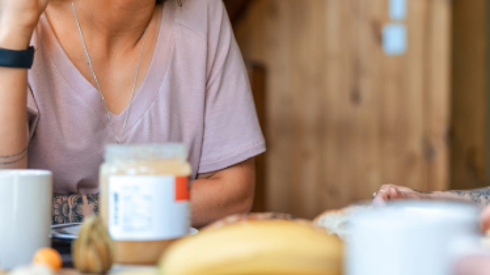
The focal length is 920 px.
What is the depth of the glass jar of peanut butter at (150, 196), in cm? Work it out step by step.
Endpoints: (144, 144), (144, 265)
Real size ≈ 12.8 cm
Size in pixels = 265 - 144 = 121 px
Distance from the camera = focal length * real size / size in pixels = 920 * 12.8 / 121 = 97.3 cm
